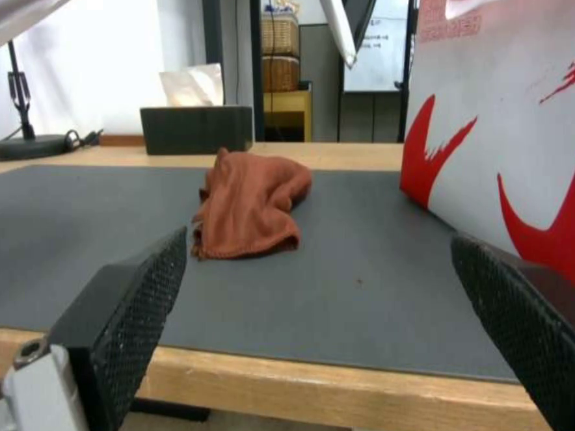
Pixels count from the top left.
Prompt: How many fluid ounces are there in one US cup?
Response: There are 8 US fluid ounces in one US cup.

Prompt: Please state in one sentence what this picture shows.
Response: The picture shows a crumpled reddish-brown cloth lying on a dark grey surface with a wooden edge, seen between two black gripper fingers.

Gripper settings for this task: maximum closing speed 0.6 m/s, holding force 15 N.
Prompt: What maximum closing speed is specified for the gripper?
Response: 0.6 m/s

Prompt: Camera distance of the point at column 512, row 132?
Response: approx. 244 millimeters

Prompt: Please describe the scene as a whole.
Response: A reddish-brown cloth lies crumpled on a table with a dark grey top and a light wooden edge, with black gripper fingers visible at both sides of the view. A dark tissue box stands behind the cloth, and a white panel with red markings is on the right. Woven baskets and a yellowish piece of furniture can be seen in the background.

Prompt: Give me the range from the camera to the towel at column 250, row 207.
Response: approx. 304 millimeters

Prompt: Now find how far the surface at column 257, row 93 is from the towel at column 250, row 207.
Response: approx. 1077 millimeters

